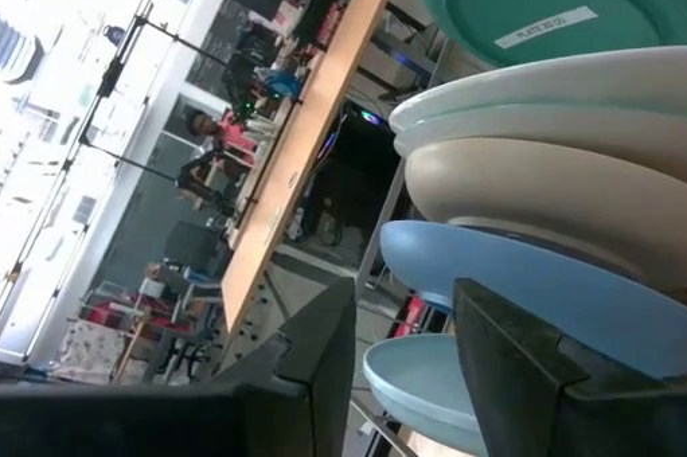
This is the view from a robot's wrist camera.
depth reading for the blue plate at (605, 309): 184mm
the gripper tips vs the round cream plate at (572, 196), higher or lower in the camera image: lower
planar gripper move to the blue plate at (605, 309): 92mm right and 44mm down
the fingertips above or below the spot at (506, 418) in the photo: above
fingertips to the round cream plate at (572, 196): 129mm
